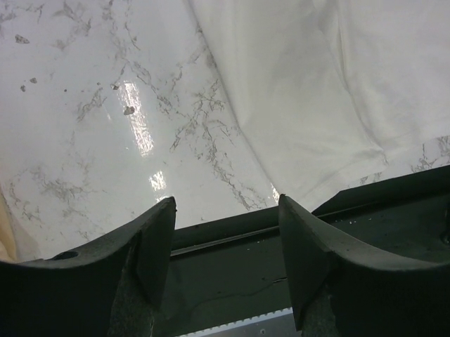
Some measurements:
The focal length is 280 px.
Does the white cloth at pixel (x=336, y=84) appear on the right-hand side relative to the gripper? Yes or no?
Yes.
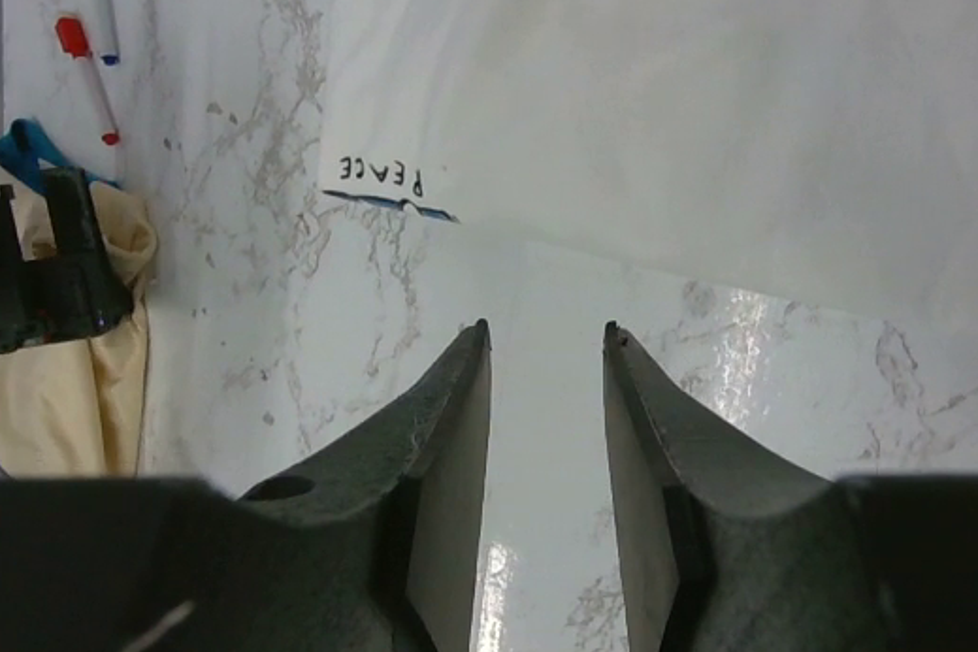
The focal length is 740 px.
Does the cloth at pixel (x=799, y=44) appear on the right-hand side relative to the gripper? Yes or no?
Yes.
